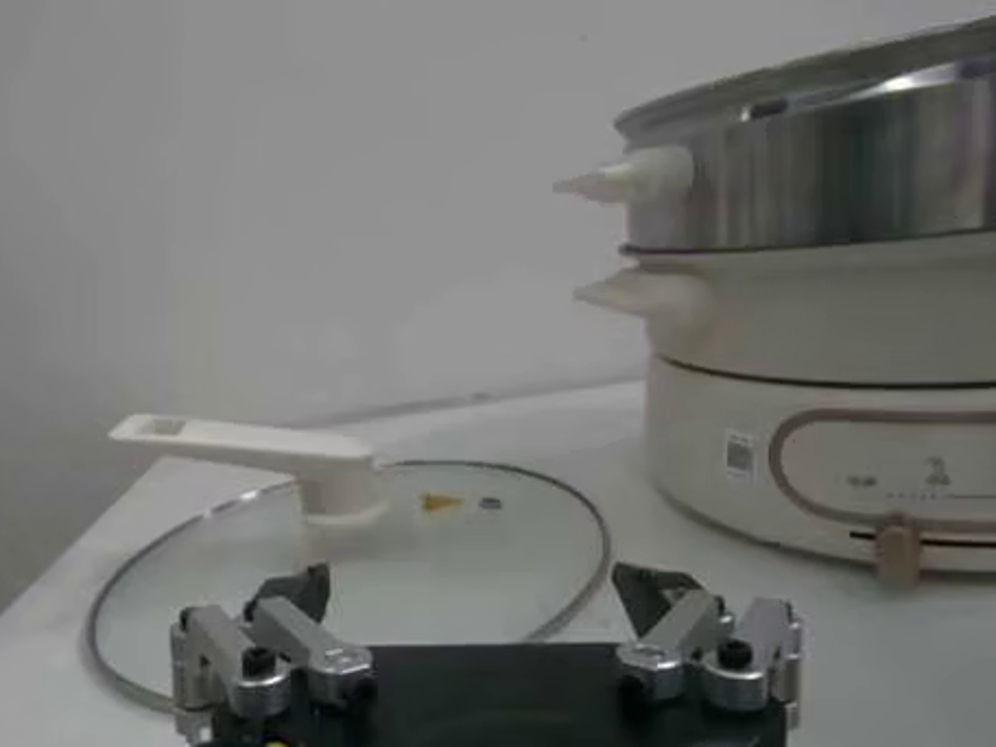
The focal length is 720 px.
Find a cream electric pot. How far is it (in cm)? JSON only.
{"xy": [890, 451], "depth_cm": 28.8}
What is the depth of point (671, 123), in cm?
33.2
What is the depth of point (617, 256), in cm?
71.1
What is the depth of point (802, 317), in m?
0.300
